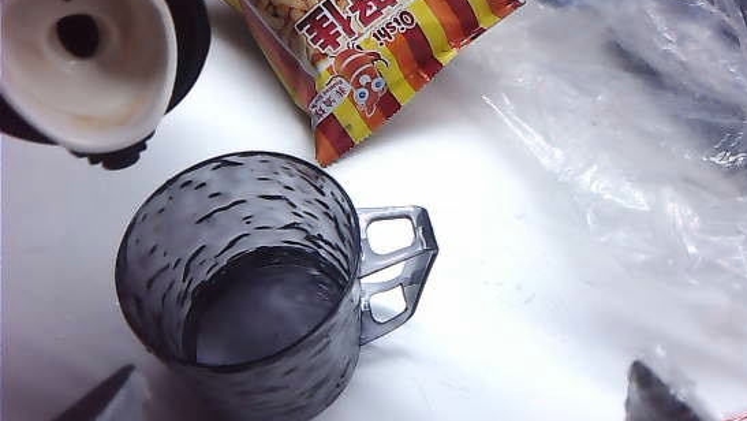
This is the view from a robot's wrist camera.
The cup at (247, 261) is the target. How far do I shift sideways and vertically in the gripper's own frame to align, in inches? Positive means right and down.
-3.2, 4.5
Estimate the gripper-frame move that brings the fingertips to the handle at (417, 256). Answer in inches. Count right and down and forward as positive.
-0.1, 3.0, 4.1
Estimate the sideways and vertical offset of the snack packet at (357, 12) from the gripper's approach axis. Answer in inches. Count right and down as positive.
-1.7, 1.6
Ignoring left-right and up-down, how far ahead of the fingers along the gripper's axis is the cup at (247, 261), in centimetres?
13.8
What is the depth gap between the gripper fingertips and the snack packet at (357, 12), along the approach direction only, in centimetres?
24.8
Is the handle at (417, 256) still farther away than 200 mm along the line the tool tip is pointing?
No.
